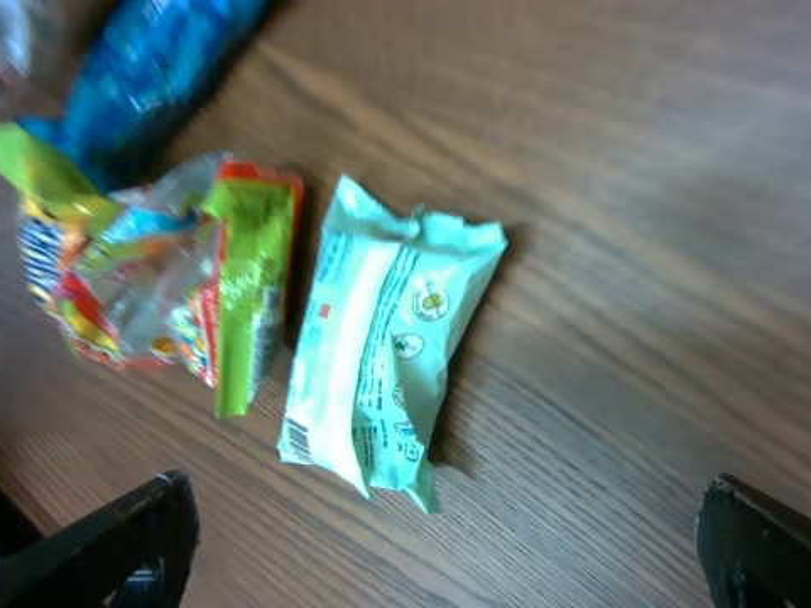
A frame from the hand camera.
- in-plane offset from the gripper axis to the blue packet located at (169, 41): left by 11.6 centimeters / up by 7.6 centimeters
